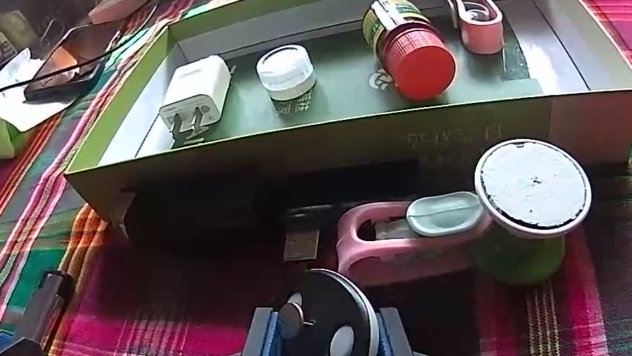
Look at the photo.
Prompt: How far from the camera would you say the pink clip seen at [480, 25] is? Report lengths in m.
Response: approx. 0.188 m

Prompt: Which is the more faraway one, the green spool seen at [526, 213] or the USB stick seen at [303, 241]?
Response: the USB stick

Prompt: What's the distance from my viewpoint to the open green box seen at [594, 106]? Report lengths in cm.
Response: approx. 12.1 cm

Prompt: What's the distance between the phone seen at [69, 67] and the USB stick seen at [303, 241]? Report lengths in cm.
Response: approx. 33.1 cm

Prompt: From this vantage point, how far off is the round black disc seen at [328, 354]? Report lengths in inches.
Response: approx. 4.2 in

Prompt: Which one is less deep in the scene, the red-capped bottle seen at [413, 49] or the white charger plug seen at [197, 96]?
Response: the red-capped bottle

